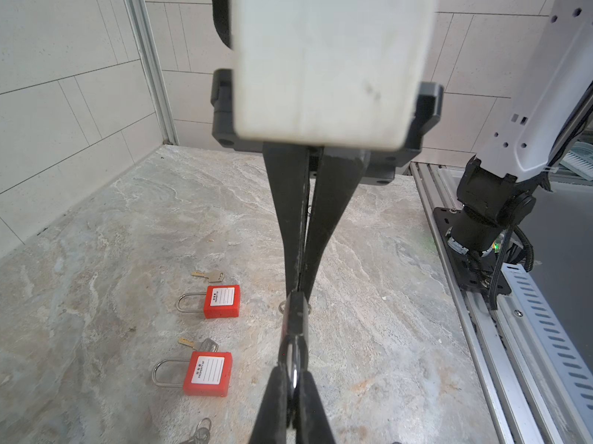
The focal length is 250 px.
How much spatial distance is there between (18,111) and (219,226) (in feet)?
1.254

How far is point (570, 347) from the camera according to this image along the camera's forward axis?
1.080 feet

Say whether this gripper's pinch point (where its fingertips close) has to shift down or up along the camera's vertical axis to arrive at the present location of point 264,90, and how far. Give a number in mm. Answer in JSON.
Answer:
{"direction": "up", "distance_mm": 77}

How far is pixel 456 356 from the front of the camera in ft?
1.041

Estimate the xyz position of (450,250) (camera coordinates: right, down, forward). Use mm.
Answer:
(268, 49, 447)

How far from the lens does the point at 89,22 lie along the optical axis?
0.515m

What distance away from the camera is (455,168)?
2.295ft

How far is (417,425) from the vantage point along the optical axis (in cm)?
25.7

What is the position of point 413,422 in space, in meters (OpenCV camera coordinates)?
(0.124, 0.200, 0.259)

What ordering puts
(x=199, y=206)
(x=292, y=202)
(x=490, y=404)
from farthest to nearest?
(x=199, y=206) > (x=490, y=404) > (x=292, y=202)

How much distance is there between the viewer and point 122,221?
473 mm

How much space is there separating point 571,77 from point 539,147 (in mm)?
72

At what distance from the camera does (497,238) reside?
0.436 m

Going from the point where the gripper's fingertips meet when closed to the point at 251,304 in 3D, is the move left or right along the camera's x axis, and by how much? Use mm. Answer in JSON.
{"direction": "left", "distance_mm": 60}

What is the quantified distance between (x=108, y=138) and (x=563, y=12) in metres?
0.790

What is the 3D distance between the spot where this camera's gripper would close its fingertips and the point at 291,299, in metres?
0.032

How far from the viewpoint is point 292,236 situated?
11.8cm

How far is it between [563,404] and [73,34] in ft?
3.057

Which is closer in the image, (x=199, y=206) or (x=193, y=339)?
(x=193, y=339)

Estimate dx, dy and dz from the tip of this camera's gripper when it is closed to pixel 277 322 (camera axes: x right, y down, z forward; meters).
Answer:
(-0.021, 0.074, 0.242)

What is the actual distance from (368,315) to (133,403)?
0.302 meters

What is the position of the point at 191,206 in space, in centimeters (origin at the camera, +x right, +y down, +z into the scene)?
(-22.4, -2.9, 52.0)

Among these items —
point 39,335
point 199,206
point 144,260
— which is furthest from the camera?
point 199,206

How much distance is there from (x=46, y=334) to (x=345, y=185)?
1.387 feet

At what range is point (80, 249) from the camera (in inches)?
16.19

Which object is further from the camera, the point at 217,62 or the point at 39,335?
the point at 217,62
